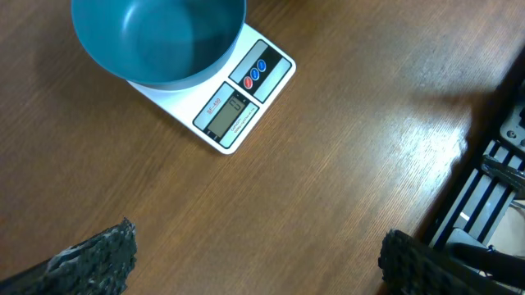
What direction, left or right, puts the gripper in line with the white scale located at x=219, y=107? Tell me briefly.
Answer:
Left for the white scale.
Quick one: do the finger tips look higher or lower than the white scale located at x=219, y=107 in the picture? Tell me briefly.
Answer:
In the picture, the finger tips appear lower than the white scale located at x=219, y=107.
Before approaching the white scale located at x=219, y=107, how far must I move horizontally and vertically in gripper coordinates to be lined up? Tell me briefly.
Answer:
You'd move 0.054 m left and 0.029 m down.
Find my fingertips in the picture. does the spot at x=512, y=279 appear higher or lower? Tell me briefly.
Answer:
The spot at x=512, y=279 is lower in the picture.
